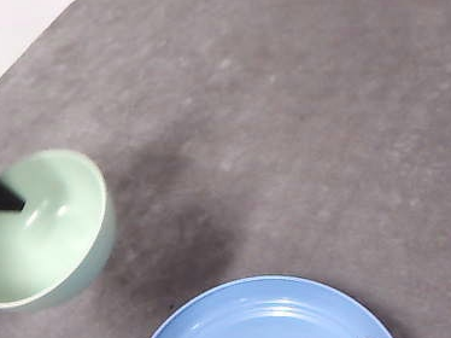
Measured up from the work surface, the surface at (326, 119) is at 0.0 cm.
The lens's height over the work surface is 37.3 cm.
